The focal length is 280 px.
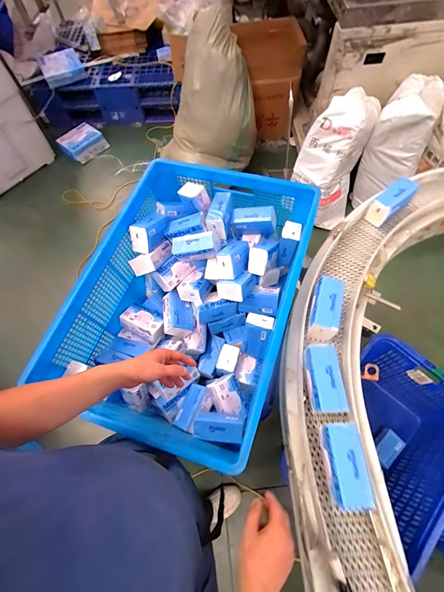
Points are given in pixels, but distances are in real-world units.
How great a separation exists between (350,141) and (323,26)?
98.5cm

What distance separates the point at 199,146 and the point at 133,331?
135.5 centimetres

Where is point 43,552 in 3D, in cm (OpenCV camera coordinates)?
(-14.1, 20.2, 22.3)

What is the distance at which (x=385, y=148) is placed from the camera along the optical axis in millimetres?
1532

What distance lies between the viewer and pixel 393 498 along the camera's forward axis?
1089 millimetres

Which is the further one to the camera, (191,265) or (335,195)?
(335,195)

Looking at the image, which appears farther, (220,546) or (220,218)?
(220,546)

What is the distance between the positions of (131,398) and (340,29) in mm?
1796

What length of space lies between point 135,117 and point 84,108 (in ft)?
1.227

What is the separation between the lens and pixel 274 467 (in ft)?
3.886

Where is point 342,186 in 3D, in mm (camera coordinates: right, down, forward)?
(715, -647, 1668)

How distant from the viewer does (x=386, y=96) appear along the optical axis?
1.563 metres

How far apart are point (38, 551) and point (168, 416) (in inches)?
28.67

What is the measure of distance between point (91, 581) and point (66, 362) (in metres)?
0.611

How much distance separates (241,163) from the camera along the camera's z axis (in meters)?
1.850

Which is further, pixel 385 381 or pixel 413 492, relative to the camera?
pixel 385 381

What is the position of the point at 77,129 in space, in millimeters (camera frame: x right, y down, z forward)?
(-1135, -1304, 2213)

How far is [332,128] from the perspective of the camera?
1.415 meters

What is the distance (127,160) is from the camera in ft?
7.112

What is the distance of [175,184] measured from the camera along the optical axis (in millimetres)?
959

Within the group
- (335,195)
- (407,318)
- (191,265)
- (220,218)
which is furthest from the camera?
(335,195)

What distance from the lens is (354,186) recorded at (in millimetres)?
1793

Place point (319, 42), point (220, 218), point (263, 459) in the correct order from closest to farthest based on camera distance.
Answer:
point (220, 218) → point (263, 459) → point (319, 42)
